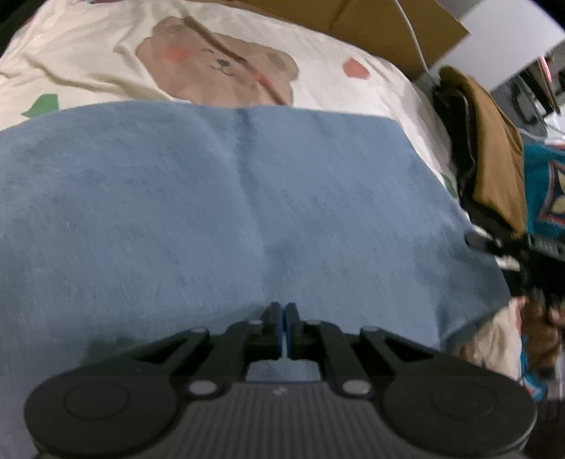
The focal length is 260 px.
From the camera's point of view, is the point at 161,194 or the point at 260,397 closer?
the point at 260,397

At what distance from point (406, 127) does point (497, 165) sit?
222 mm

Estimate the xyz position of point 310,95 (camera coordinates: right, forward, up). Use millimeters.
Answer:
(39, 306, 211)

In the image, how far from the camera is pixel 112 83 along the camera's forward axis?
0.627 ft

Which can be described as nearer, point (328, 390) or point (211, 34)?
point (328, 390)

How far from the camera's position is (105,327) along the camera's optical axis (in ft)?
0.42

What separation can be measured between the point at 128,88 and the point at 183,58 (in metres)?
0.09

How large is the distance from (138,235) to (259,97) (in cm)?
21.3

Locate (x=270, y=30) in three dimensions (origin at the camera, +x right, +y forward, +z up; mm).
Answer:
(-18, 328, 380)

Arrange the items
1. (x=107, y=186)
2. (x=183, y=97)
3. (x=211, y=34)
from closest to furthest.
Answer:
(x=107, y=186) → (x=183, y=97) → (x=211, y=34)

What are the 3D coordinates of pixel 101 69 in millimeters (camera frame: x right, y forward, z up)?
(-203, 188, 207)

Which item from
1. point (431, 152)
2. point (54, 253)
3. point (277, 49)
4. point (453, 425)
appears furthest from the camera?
point (431, 152)

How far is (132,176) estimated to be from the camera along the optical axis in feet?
0.53

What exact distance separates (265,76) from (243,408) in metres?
0.35

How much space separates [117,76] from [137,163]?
14.6cm

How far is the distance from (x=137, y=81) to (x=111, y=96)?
0.03 metres

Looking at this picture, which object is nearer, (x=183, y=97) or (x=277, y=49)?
(x=183, y=97)

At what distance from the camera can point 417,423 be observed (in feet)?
0.16

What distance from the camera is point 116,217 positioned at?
15.0cm

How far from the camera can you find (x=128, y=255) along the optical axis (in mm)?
147

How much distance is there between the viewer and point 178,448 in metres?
0.04

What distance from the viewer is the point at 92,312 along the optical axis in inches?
5.03

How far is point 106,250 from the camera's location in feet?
0.46
